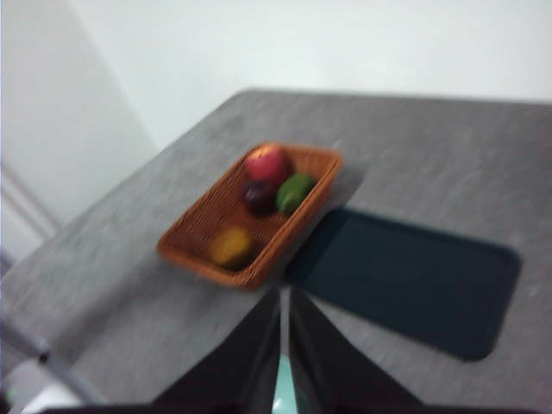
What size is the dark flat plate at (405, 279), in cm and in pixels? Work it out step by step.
Real span ≈ 26.6 cm
Edge pixels: (309, 238), (506, 311)
Apparent span = √((506 - 309)² + (311 - 238)²) = 210 px
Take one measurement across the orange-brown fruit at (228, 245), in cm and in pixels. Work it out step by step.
Real span ≈ 5.9 cm
Edge pixels: (214, 239), (250, 255)
Apparent span = √((250 - 214)² + (255 - 239)²) = 39 px
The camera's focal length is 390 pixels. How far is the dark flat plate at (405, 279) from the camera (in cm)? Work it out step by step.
Distance = focal length · real span / apparent span = 390 · 26.6 / 210 = 49.4 cm
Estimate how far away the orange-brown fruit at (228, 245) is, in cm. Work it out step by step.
Distance = focal length · real span / apparent span = 390 · 5.9 / 39 = 59.0 cm
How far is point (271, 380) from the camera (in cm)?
10.1
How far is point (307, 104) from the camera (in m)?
0.919
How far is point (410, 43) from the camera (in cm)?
76.0
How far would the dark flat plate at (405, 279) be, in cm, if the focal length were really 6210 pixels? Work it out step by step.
Distance = focal length · real span / apparent span = 6210 · 26.6 / 210 = 786.6 cm
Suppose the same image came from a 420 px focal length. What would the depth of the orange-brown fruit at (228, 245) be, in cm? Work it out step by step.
Distance = focal length · real span / apparent span = 420 · 5.9 / 39 = 63.5 cm
